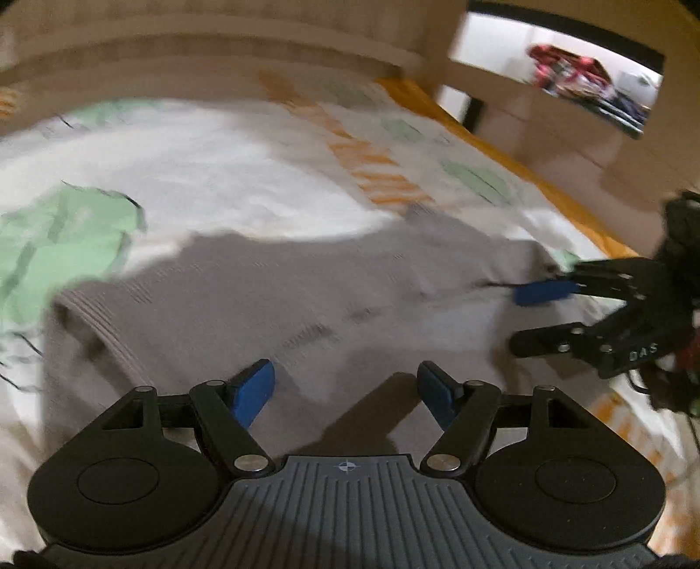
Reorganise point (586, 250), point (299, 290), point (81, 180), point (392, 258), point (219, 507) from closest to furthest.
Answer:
point (219, 507), point (299, 290), point (392, 258), point (81, 180), point (586, 250)

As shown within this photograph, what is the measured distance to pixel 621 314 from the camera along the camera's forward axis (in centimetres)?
14.5

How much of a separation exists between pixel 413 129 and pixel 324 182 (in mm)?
460

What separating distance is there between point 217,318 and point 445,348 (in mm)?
139

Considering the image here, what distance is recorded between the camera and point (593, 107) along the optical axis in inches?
32.75

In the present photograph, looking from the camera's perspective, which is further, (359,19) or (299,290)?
(359,19)

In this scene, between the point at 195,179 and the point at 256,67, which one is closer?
the point at 195,179

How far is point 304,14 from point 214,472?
119.0cm

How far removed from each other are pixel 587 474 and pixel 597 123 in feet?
2.954

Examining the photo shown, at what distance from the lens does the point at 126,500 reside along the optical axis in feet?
0.136

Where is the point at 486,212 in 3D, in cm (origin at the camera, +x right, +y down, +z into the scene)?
(21.1, -11.8, 44.4)

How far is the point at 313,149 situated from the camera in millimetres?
476

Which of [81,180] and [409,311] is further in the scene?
[81,180]

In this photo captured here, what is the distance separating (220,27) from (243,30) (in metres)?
0.074

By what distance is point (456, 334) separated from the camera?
20.7cm

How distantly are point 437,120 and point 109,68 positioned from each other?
1018 millimetres

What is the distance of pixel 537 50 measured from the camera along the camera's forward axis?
1003 millimetres

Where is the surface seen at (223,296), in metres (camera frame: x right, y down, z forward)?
(-0.072, 0.002, 0.184)

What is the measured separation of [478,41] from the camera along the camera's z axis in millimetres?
1029

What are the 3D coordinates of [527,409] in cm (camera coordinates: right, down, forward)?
(5.5, 3.5, 8.2)

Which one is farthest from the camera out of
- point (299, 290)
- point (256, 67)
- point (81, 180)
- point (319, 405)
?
point (256, 67)

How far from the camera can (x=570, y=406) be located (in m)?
0.074

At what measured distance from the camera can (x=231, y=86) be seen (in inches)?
26.83
